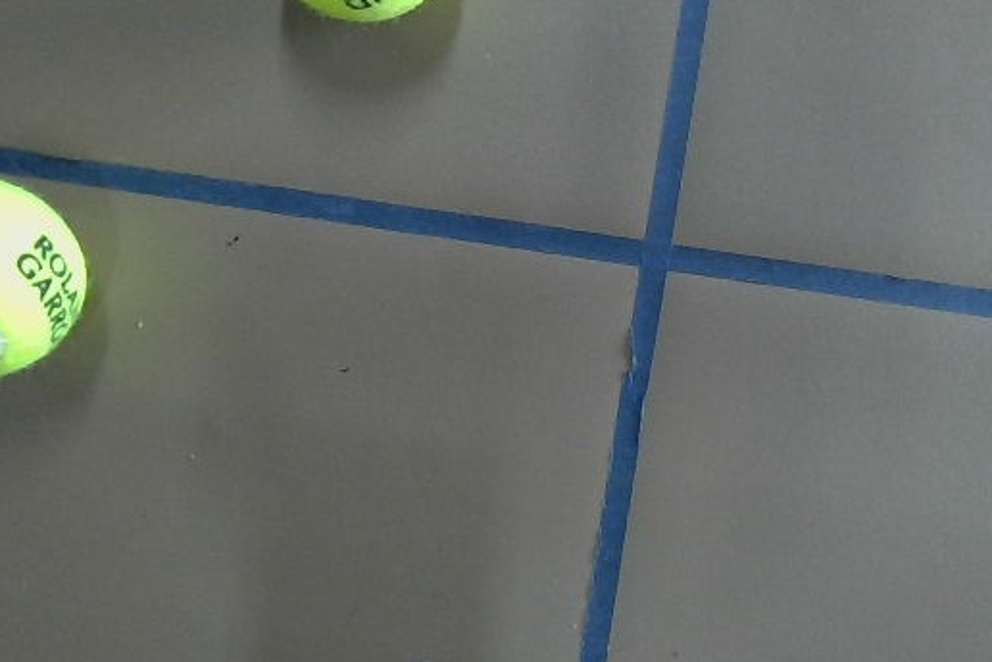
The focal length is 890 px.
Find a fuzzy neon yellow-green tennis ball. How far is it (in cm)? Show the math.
Position in the image: (16, 270)
Opposite edges: (16, 187), (16, 370)
Size in the image = 370 - 187 = 183 px
Real size ≈ 6.2 cm
Depth = focal length · real size / size in the image = 890 · 6.2 / 183 = 30.2 cm
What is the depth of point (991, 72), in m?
0.327
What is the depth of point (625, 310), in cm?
33.3
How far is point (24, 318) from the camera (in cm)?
29.3
